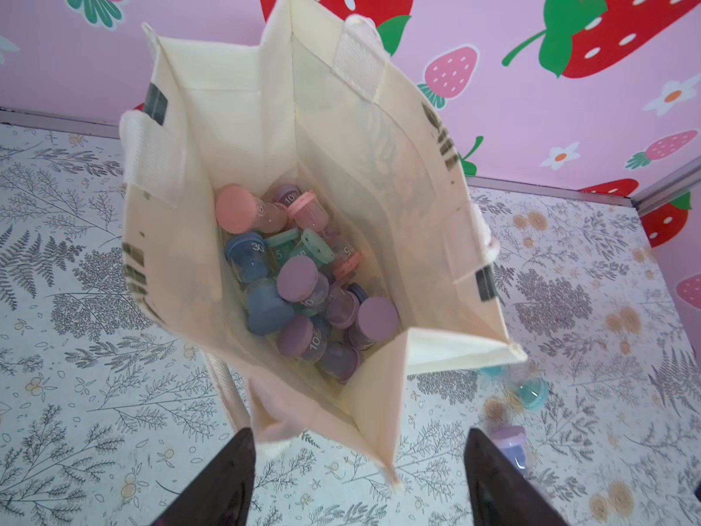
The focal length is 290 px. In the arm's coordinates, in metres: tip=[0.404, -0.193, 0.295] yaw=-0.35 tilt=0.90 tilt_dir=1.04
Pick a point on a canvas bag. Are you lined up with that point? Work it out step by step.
Canvas bag: at (302, 108)
Going straight down, the gripper lands at: (311, 418)
Gap right in the image: about -0.037 m
Gap up in the image: about 0.246 m
Image right, in the arm's axes = (cos(yaw), sin(yaw)) = (cos(-0.35), sin(-0.35)) = (0.939, -0.343)
Image up, in the arm's axes = (-sin(yaw), cos(yaw)) = (0.343, 0.939)
Move = gap right * image right + gap up * image up = -0.037 * (0.939, -0.343) + 0.246 * (0.343, 0.939) = (0.050, 0.244) m
Goal = tip + move = (0.404, -0.193) + (0.050, 0.244) = (0.454, 0.051) m
Distance to move = sqrt(0.050^2 + 0.244^2) = 0.249 m
Lined up (within 0.02 m)? 0.249 >= 0.02, so no
